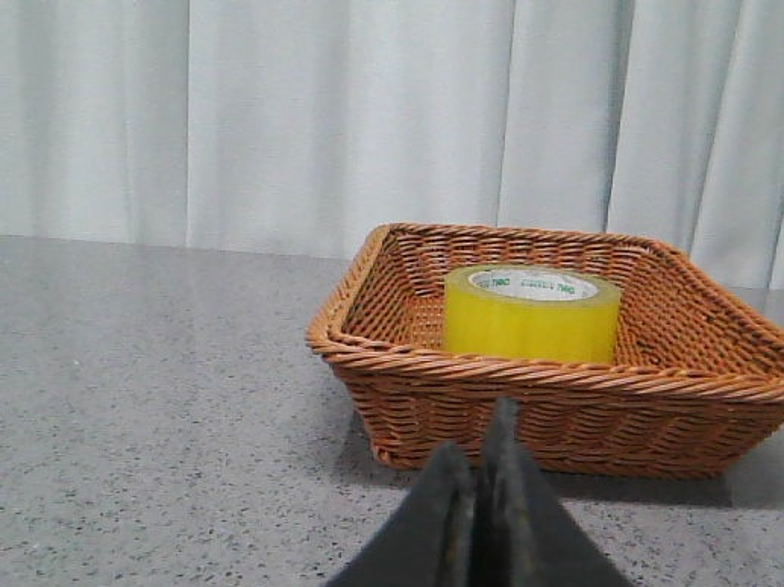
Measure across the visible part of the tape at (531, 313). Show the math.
Actual size ≈ 10.5 cm
Edge pixels: (444, 307), (618, 319)
Size in the image = √((618 - 444)² + (319 - 307)²) = 174 px
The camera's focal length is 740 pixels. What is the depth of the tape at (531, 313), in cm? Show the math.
Distance from the camera = focal length · actual size / size in the image = 740 · 10.5 / 174 = 44.7 cm
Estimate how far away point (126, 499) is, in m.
0.315
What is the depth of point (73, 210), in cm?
75.5
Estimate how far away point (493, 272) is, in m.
0.499
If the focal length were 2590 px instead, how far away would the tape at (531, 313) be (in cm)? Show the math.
Distance from the camera = focal length · actual size / size in the image = 2590 · 10.5 / 174 = 156.3 cm
